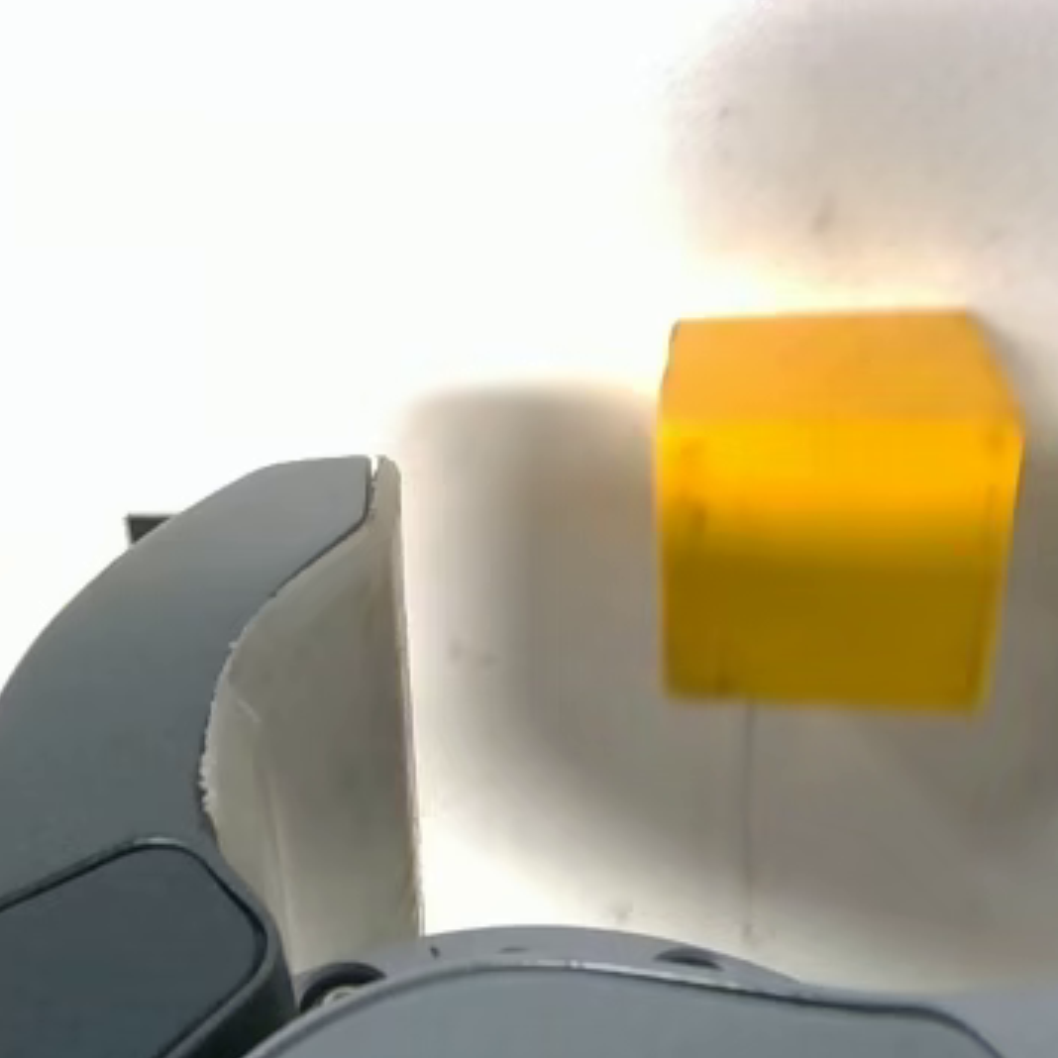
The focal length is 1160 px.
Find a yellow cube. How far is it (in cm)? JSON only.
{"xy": [833, 506], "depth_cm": 13.9}
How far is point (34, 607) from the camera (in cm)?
23.5
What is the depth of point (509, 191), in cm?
17.0
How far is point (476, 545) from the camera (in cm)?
20.1
